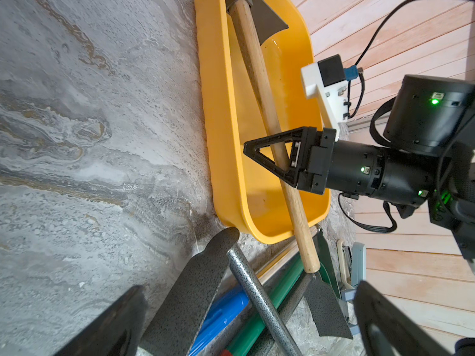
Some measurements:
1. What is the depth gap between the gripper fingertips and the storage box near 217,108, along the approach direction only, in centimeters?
around 18.9 cm
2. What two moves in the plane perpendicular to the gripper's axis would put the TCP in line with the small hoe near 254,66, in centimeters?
right: 0.7 cm, then up: 7.9 cm
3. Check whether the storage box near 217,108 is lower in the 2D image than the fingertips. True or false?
false
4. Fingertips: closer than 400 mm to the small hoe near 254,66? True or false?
true
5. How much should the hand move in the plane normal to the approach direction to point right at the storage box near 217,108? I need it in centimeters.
left: 3.6 cm, then up: 3.8 cm
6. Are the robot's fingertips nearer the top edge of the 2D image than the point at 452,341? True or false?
true
